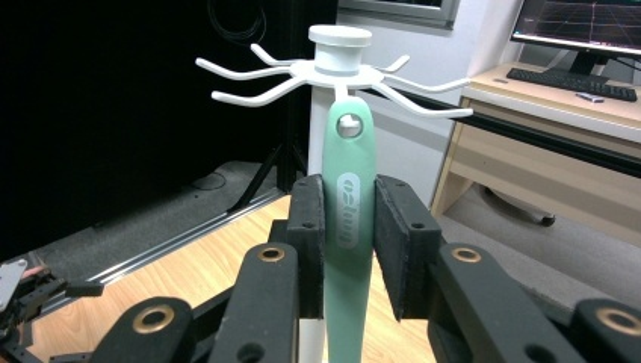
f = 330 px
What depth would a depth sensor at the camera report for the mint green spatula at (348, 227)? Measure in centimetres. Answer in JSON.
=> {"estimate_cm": 10.8}
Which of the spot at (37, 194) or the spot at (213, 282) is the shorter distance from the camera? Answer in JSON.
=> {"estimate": "spot at (213, 282)"}
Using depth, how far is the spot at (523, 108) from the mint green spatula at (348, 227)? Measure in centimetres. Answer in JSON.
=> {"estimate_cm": 131.5}
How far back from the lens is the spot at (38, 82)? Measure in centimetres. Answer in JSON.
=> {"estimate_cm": 104.6}
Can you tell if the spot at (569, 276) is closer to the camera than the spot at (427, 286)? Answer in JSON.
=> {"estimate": false}
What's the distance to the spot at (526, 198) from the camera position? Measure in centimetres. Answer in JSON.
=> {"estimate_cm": 132.5}
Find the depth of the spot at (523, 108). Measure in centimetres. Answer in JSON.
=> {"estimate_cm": 117.1}
